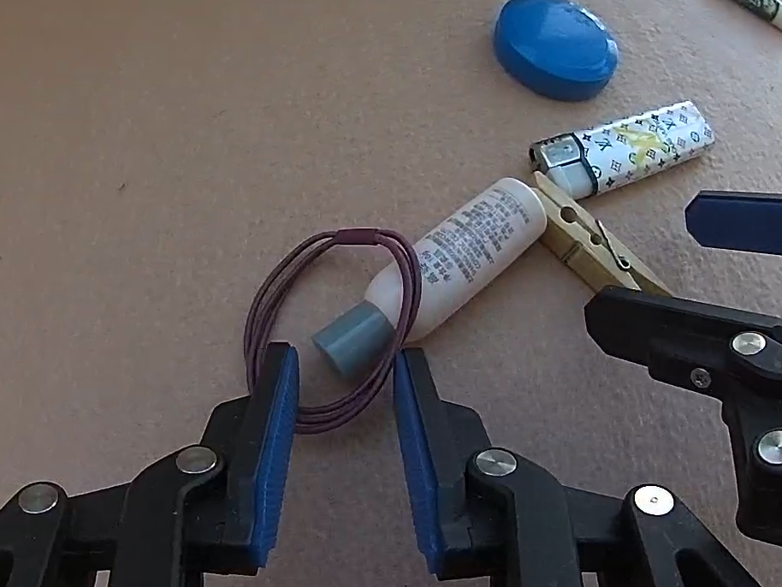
How much is the width of the grey cap? In inches, please. 0.7 inches
Tell me the distance between the camera and the grey cap. In inches, please. 4.9 inches
